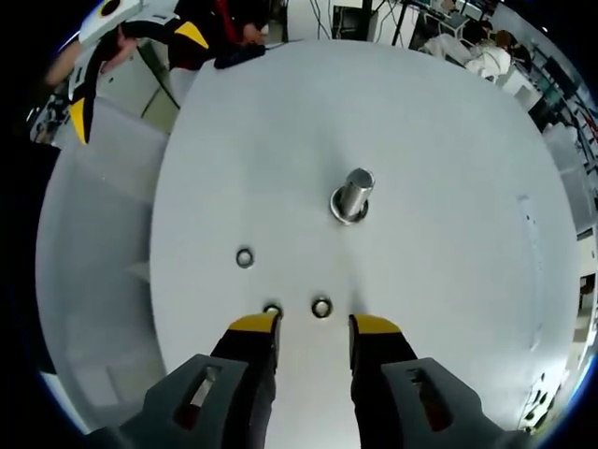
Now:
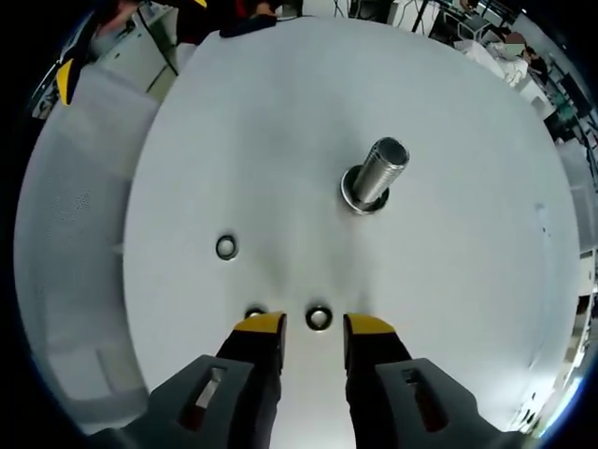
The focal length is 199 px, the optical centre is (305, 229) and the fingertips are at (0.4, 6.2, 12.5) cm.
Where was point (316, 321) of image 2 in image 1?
[319, 310]
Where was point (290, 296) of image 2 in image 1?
[299, 293]
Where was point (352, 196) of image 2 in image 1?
[340, 211]
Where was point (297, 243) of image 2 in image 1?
[301, 251]
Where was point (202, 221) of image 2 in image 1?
[221, 238]
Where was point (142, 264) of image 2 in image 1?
[168, 276]
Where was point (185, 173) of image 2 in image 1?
[201, 198]
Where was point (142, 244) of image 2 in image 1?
[167, 259]
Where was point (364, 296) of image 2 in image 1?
[358, 294]
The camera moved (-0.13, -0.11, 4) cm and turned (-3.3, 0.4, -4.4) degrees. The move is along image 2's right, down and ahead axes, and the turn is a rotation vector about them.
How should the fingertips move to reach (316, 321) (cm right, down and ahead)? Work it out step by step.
Same point in image 1: (319, 310)
Lens distortion: small
Without the rotation = (319, 310) rotated by (3.3, -0.4, 4.4) degrees = (312, 298)
Parallax in y = 298 − 321 = -23 px
Pixels from centre = 298 − 229 = 69 px
Depth = (focal length × move down − pixels from centre × move ahead) ÷ parallax = (199 × (-0.11) − 69 × 4) ÷ (-23) = (-21.89 − 276) ÷ (-23) = -297.89 ÷ (-23) = 13.0 cm
Right of the camera ≈ 0.8 cm
Down from the camera ≈ 6.5 cm
From the fingertips = (right, down, depth) − fingertips = (0.8, 6.5, 13.0) − (0.4, 6.2, 12.5) = (0.4, 0.3, 0.5) cm
Would the fingertips close on that exact spot? yes
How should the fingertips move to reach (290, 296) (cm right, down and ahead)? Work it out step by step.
Same point in image 1: (299, 293)
Lens distortion: small
Without the rotation = (299, 293) rotated by (3.3, -0.4, 4.4) degrees = (293, 280)
Parallax in y = 280 − 296 = -16 px
Pixels from centre = 280 − 229 = 51 px
Depth = (focal length × move down − pixels from centre × move ahead) ÷ parallax = (199 × (-0.11) − 51 × 4) ÷ (-16) = (-21.89 − 204) ÷ (-16) = -225.89 ÷ (-16) = 14.1 cm
Right of the camera ≈ -1.2 cm
Down from the camera ≈ 4.9 cm
From the fingertips = (right, down, depth) − fingertips = (-1.2, 4.9, 14.1) − (0.4, 6.2, 12.5) = (-1.6, -1.3, 1.6) cm
Would the fingertips close on that exact spot? no
